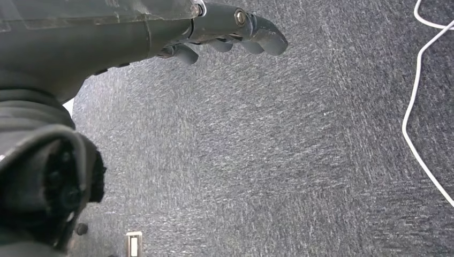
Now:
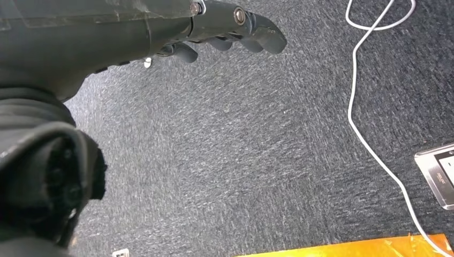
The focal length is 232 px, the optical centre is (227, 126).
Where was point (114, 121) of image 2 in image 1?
[138, 103]
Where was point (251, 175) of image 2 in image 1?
[279, 178]
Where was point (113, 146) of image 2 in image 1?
[135, 128]
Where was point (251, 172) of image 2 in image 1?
[279, 174]
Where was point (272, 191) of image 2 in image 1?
[301, 198]
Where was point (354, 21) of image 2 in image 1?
[425, 17]
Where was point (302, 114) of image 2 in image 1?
[345, 118]
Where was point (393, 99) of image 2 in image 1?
out of view
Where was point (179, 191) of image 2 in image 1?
[198, 182]
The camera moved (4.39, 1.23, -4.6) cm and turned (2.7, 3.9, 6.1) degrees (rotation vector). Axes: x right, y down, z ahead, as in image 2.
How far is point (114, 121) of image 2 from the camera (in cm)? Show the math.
Same point in image 1: (138, 103)
Lens distortion: small
Without the rotation = (138, 103) rotated by (-2.7, -3.9, -6.1) degrees = (118, 124)
Shift in x = 118 − 114 = 4 px, too small to triangulate
Depth by eye ≈ 113.8 cm
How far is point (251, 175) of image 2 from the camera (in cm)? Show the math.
Same point in image 1: (279, 178)
Lens distortion: small
Without the rotation = (279, 178) rotated by (-2.7, -3.9, -6.1) degrees = (269, 184)
Shift in x = 269 − 251 = 18 px
Pixels from centre = 269 − 227 = 42 px
Depth = (focal length × move right − pixels from centre × move ahead) ÷ shift = (232 × 4.39 − 42 × (-4.6)) ÷ 18 = (1018.48 − (-193.2)) ÷ 18 = 1211.68 ÷ 18 = 67.3 cm
